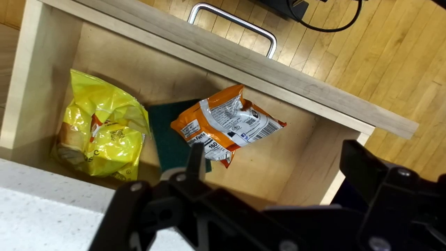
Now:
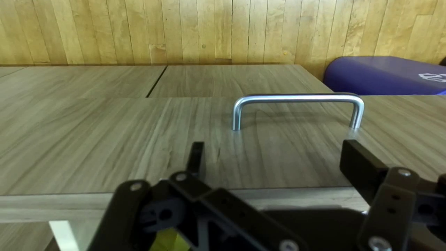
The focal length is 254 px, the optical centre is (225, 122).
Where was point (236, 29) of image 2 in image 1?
hidden
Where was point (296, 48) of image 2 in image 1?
hidden
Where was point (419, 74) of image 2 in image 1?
hidden
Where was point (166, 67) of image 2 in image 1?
hidden
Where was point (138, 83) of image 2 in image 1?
hidden
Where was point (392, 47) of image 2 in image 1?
hidden
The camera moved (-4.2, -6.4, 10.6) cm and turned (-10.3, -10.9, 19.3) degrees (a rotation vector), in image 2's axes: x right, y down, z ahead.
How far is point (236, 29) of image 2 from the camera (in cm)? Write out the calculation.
In image 1: hidden, so can't triangulate
Depth by eye ≈ 86.7 cm
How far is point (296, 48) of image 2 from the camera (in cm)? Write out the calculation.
In image 1: hidden, so can't triangulate
Depth by eye ≈ 90.4 cm
